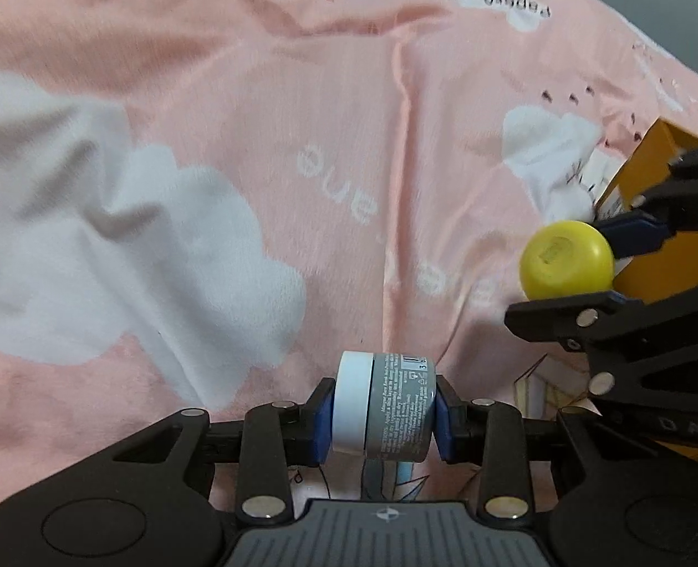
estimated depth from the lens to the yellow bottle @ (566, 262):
14 centimeters
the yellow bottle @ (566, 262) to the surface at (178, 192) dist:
15 centimeters
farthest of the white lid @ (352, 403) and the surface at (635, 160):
The surface at (635, 160)
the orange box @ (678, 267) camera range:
18 centimeters
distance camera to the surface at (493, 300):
20 centimeters
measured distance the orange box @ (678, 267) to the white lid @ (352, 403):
20 centimeters
